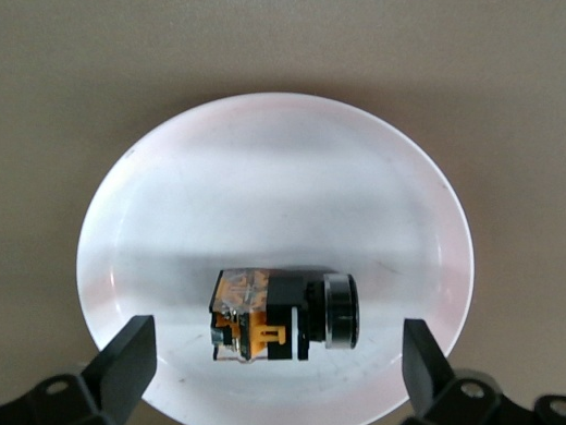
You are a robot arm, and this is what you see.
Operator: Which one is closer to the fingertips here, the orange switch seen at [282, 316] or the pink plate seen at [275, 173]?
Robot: the orange switch
